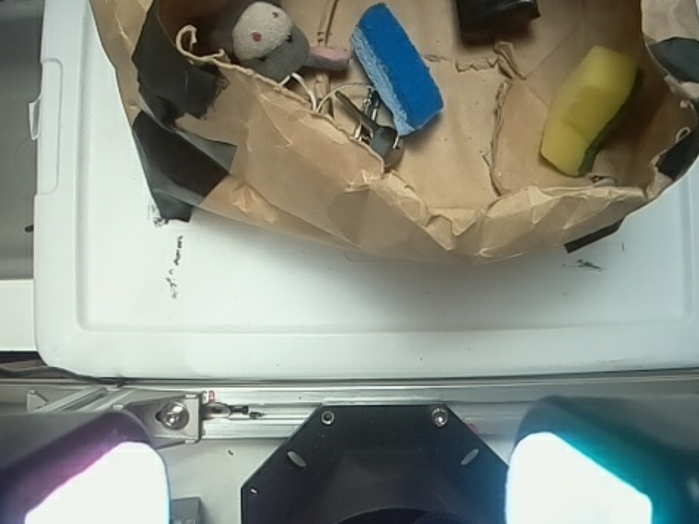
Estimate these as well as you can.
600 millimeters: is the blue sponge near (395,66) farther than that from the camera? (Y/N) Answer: N.
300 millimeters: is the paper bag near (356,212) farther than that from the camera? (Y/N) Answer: N.
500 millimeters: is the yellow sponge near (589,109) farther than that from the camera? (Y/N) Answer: N.
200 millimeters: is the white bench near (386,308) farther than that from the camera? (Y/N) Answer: Y.
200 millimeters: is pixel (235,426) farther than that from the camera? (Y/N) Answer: Y.
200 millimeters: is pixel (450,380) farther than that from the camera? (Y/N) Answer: Y.
